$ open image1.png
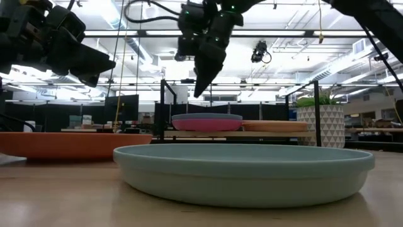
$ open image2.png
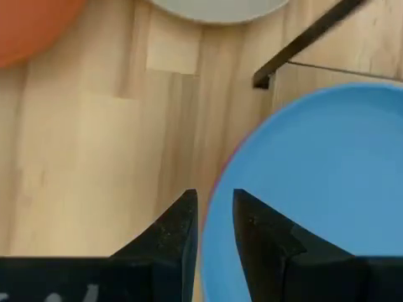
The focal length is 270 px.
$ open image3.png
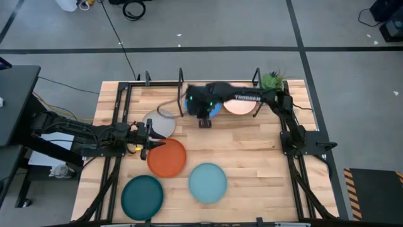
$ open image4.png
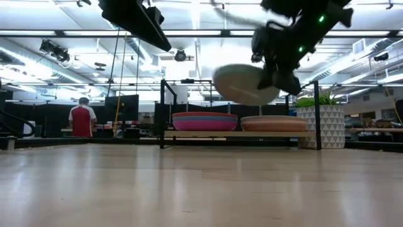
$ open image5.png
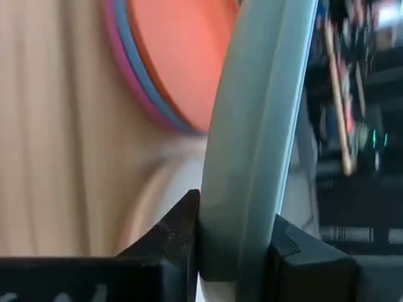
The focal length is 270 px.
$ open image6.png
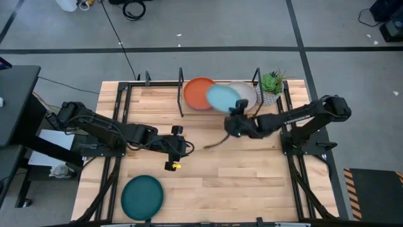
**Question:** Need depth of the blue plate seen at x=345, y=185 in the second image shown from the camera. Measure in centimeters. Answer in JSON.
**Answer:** {"answer_cm": 19.3}

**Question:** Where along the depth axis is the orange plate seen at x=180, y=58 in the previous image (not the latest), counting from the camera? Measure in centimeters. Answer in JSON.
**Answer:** {"answer_cm": 24.2}

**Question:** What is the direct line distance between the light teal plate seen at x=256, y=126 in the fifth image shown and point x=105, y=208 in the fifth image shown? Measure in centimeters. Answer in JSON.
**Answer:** {"answer_cm": 15.6}

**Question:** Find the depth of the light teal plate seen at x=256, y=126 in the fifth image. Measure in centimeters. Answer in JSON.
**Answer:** {"answer_cm": 7.0}

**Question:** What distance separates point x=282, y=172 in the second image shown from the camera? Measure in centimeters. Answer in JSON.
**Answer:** {"answer_cm": 18.0}

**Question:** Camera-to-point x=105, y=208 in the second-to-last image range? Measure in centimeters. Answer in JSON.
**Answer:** {"answer_cm": 19.3}

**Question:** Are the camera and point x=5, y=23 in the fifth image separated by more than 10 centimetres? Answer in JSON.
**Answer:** {"answer": true}

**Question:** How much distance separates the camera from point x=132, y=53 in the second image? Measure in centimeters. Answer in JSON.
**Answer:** {"answer_cm": 22.0}

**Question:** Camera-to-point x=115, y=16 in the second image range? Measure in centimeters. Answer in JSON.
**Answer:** {"answer_cm": 21.7}

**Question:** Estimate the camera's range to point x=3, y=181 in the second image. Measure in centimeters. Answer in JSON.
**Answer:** {"answer_cm": 20.7}

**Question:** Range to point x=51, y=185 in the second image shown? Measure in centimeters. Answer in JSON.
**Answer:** {"answer_cm": 21.2}

